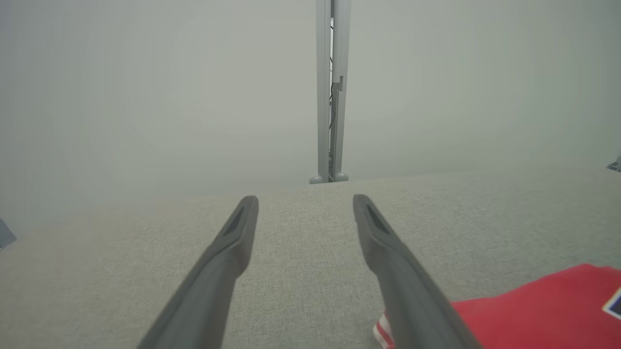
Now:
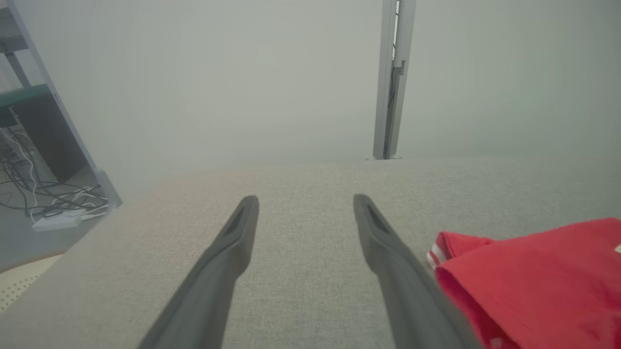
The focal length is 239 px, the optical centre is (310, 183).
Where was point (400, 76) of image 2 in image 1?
[339, 92]
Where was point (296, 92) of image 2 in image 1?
[228, 108]
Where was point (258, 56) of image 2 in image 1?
[179, 67]
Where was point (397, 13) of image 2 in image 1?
[331, 26]
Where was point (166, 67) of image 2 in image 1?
[62, 78]
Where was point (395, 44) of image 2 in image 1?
[332, 58]
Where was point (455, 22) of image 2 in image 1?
[390, 38]
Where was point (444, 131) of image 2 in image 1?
[387, 147]
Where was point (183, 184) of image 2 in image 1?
[63, 232]
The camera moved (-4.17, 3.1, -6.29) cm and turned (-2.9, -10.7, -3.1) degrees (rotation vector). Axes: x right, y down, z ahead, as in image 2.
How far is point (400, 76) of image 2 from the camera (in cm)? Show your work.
In image 1: (339, 92)
Lens distortion: small
Without the rotation = (339, 92) rotated by (2.9, 10.7, 3.1) degrees = (393, 77)
Shift in x = 393 - 400 = -7 px, too small to triangulate
Depth ≈ 62.1 cm
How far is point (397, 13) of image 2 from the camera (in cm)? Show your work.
In image 1: (331, 26)
Lens distortion: small
Without the rotation = (331, 26) rotated by (2.9, 10.7, 3.1) degrees = (389, 4)
Shift in y = 4 - 13 = -9 px, too small to triangulate
Depth ≈ 55.1 cm
